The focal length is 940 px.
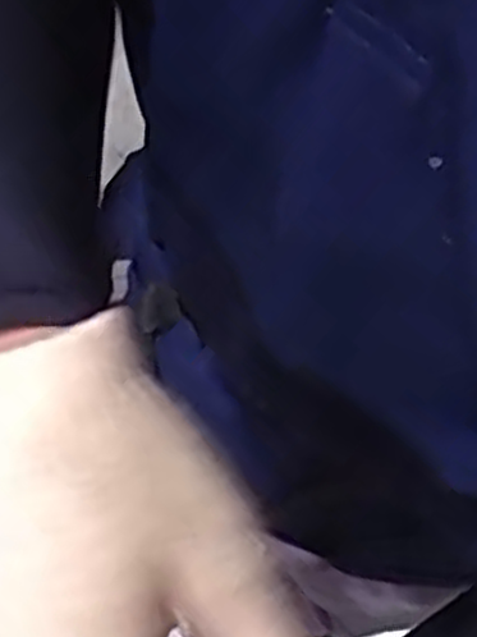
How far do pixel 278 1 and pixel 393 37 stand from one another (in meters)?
0.037

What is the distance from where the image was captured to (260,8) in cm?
27.0

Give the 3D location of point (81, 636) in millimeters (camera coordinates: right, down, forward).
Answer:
(-44, 89, 259)

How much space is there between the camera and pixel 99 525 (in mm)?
265

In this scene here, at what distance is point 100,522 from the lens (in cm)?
26.5

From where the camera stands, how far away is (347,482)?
1.557ft

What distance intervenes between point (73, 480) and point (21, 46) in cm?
16.6

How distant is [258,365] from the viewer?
1.403 feet

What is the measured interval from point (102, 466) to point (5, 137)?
0.447 feet

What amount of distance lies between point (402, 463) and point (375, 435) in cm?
2.3

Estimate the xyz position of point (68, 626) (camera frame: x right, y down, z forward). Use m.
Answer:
(-0.048, 0.087, 0.261)

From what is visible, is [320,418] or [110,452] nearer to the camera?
[110,452]

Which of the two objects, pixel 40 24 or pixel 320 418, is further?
pixel 320 418

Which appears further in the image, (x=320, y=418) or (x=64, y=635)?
(x=320, y=418)

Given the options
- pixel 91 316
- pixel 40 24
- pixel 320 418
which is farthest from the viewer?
pixel 320 418

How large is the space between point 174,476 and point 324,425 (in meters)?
0.176

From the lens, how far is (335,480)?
0.477 m

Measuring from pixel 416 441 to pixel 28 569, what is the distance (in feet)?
0.646

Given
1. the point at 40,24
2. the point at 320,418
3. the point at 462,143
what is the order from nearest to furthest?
the point at 462,143
the point at 40,24
the point at 320,418

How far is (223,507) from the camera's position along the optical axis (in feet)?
0.897

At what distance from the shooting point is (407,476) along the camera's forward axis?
441mm

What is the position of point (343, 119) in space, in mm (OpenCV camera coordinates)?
(31, -58, 282)

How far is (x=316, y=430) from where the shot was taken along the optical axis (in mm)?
447
